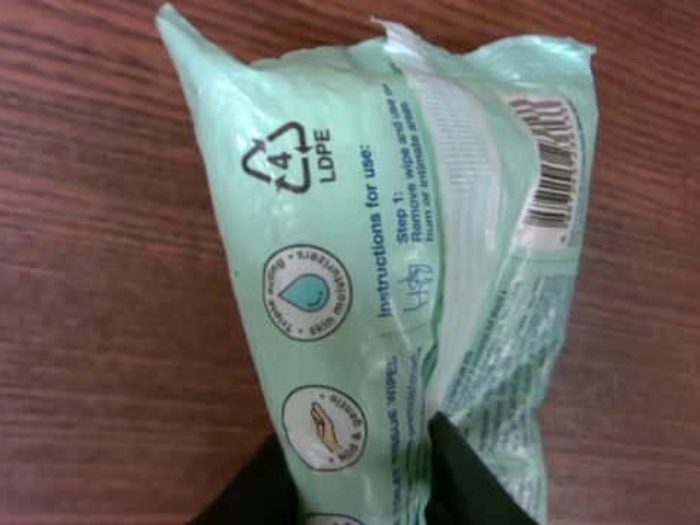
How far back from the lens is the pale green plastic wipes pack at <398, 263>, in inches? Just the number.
2.7
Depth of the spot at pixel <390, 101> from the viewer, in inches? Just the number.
2.6
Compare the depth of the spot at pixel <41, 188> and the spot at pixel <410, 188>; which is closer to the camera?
spot at pixel <410, 188>
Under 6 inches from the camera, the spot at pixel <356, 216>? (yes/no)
yes
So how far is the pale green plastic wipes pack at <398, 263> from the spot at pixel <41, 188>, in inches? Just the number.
2.7
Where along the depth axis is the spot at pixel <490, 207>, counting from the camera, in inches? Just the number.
3.0
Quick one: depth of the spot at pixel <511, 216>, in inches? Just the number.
3.1
